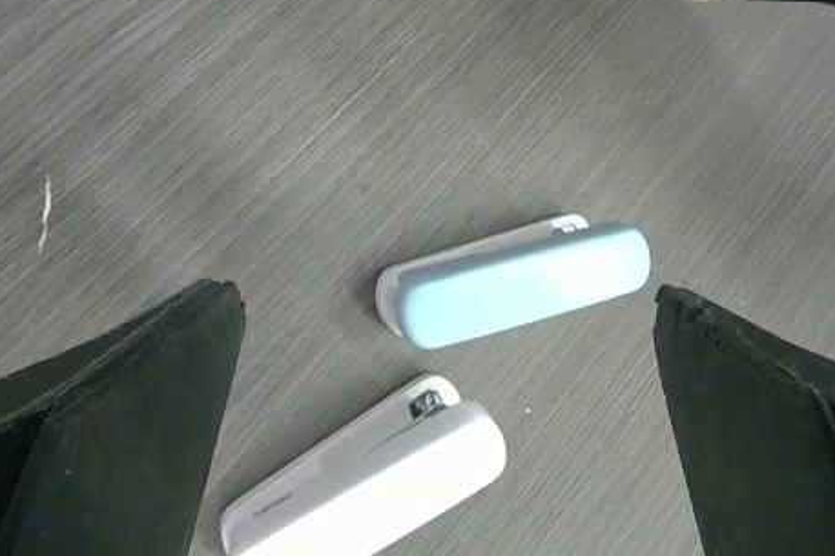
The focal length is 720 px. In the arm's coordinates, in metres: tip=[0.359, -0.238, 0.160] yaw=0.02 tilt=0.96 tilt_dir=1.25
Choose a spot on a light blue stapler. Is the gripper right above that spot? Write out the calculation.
Light blue stapler: at (538, 270)
Spot straight below the gripper: (286, 258)
Error right in the picture ≈ 0.085 m
Error up in the picture ≈ -0.004 m
Picture right, in the arm's axes = (cos(yaw), sin(yaw)) = (cos(0.02), sin(0.02)) = (1.000, 0.020)
Picture up, in the arm's axes = (-sin(yaw), cos(yaw)) = (-0.020, 1.000)
Move = error right * picture right + error up * picture up = 0.085 * (1.000, 0.020) + (-0.004) * (-0.020, 1.000) = (0.085, -0.002) m
Goal = tip + move = (0.359, -0.238) + (0.085, -0.002) = (0.444, -0.240) m
Distance to move = sqrt(0.085^2 + (-0.002)^2) = 0.085 m
Lined up (within 0.02 m)? 0.085 >= 0.02, so no
